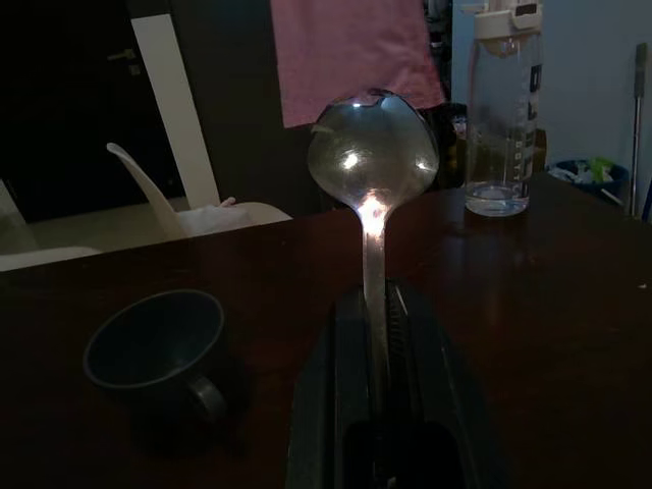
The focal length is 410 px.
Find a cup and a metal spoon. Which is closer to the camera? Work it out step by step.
Cup: at (137, 341), depth ≈ 31.0 cm
Metal spoon: at (372, 153), depth ≈ 11.9 cm
Compare the depths: 11.9 < 31.0
Closer: metal spoon
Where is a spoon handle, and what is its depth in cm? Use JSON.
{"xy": [372, 239], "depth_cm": 10.7}
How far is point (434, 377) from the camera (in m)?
0.072
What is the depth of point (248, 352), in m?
0.331
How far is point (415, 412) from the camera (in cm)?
6.8
